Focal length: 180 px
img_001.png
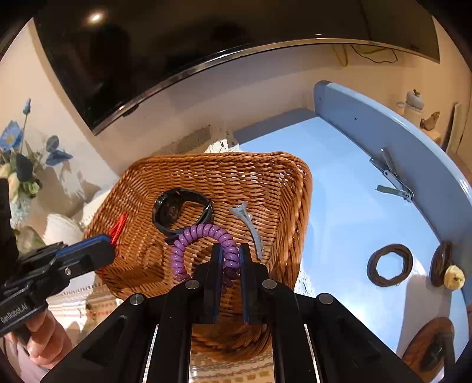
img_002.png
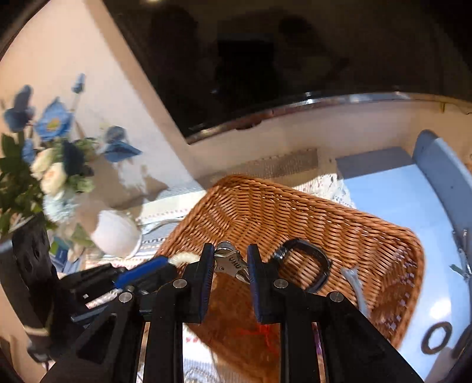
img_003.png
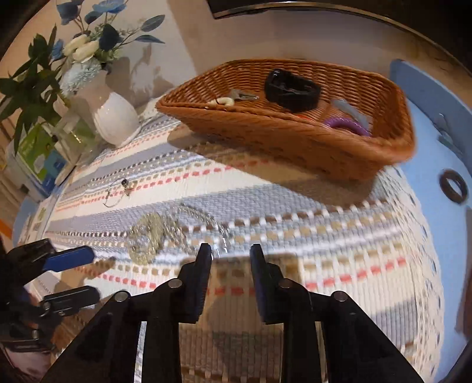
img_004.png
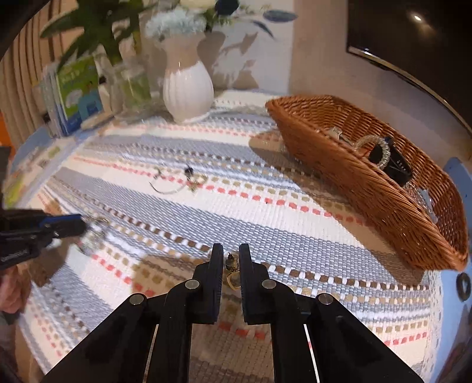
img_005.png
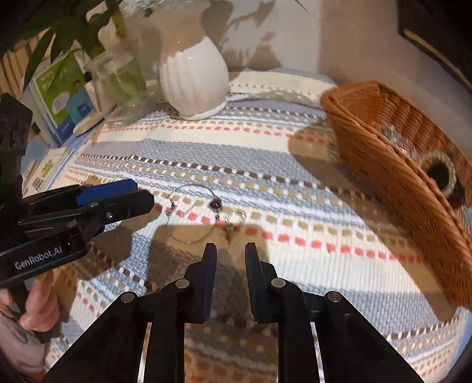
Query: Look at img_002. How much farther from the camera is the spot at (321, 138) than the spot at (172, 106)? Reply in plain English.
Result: The spot at (321, 138) is 12.3cm farther back.
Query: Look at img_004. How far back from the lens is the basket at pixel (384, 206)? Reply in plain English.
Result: 11.8cm from the camera.
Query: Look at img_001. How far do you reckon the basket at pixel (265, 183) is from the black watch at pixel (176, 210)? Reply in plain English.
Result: It comes to 11.1cm.
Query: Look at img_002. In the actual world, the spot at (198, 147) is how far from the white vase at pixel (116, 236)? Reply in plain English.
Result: The distance is about 22.6cm.
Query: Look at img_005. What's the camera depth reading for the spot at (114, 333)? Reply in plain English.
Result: Its depth is about 4.3cm.
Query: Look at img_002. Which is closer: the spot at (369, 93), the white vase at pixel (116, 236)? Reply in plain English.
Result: The spot at (369, 93), I think.
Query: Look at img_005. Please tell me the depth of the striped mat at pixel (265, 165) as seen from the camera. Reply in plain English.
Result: Depth: 17.2cm.
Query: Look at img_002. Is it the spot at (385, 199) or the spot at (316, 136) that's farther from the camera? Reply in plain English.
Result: The spot at (316, 136), by depth.
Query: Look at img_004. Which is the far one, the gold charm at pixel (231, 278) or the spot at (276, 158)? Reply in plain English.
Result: Farther: the spot at (276, 158)
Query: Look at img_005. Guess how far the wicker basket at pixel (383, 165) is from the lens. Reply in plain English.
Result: About 9.2cm.
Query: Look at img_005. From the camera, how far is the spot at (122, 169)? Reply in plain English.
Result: 20.0cm or so.
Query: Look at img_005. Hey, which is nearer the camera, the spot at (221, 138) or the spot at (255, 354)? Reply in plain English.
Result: That would be the spot at (255, 354).
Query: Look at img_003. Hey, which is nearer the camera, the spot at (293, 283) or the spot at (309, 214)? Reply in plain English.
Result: The nearer one is the spot at (293, 283).
